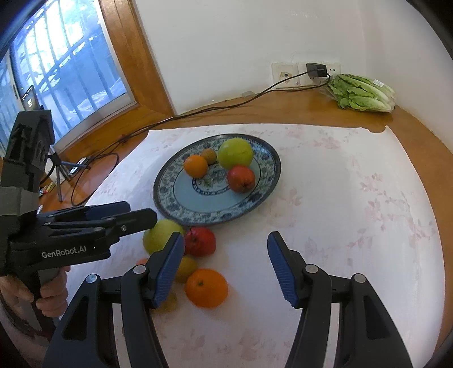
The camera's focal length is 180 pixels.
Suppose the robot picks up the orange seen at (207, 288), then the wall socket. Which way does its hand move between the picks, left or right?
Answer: right
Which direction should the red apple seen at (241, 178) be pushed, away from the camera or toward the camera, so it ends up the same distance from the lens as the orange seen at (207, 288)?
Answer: toward the camera
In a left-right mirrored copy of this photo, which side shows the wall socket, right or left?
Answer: left
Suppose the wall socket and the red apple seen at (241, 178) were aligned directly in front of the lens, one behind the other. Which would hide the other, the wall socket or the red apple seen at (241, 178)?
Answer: the red apple
